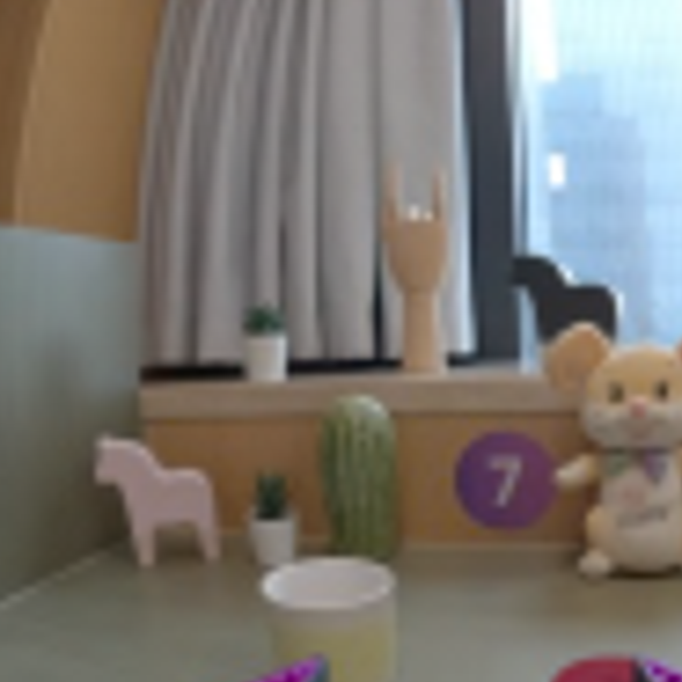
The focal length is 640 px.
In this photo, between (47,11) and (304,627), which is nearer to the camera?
(304,627)

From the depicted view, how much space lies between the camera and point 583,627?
0.476 m

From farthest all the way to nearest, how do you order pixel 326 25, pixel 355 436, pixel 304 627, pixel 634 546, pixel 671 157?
pixel 671 157
pixel 326 25
pixel 355 436
pixel 634 546
pixel 304 627

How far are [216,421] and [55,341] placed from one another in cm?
24.1

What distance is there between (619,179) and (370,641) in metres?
1.173

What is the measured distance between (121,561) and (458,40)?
103.8 centimetres

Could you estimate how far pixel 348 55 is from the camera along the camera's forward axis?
3.602ft

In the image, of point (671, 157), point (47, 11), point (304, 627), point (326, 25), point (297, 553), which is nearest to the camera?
point (304, 627)

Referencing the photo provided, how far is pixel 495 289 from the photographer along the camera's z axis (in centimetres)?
118.0

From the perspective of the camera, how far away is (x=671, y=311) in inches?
48.19

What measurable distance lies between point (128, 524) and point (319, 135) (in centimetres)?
70.6

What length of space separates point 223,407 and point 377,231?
0.423m

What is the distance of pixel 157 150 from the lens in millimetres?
1238

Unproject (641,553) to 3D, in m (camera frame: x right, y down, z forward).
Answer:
(0.288, 0.205, 0.551)

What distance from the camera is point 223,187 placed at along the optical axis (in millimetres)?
1098

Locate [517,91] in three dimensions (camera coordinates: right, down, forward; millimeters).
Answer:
(339, -525, 1225)

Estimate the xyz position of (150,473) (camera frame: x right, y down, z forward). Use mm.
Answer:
(-225, 144, 709)

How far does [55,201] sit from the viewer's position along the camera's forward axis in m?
1.030

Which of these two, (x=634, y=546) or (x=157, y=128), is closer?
(x=634, y=546)

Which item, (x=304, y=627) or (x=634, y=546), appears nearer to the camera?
(x=304, y=627)

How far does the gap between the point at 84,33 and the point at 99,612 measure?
1014 millimetres

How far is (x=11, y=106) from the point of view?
3.141 ft

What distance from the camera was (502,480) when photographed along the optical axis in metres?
0.703
